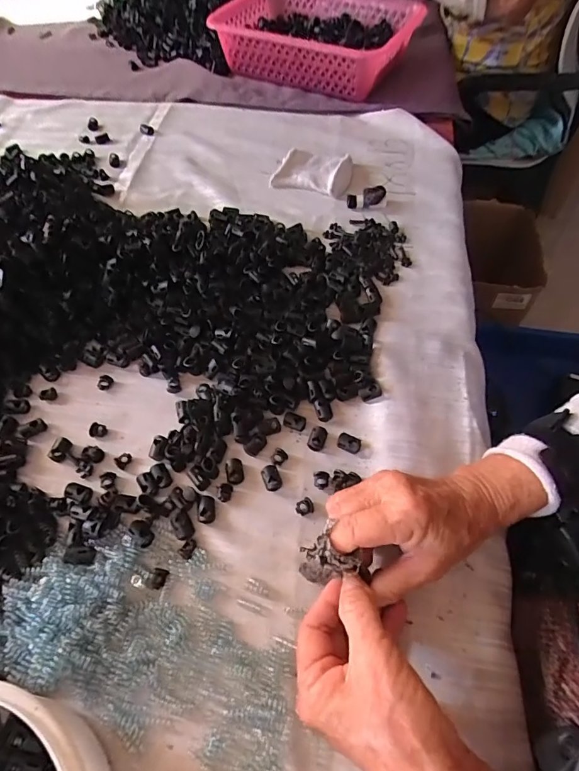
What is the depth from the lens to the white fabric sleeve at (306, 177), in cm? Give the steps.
Opposite edges: (277, 168), (351, 182)
Real size parallel to the image plane ≈ 9.6 cm
Size in pixels = sqrt((351 - 277)^2 + (182 - 168)^2) = 75 px
Focal length ≈ 430 px
Distance = focal length * real size / size in pixels = 430 * 9.6 / 75 = 55.0 cm
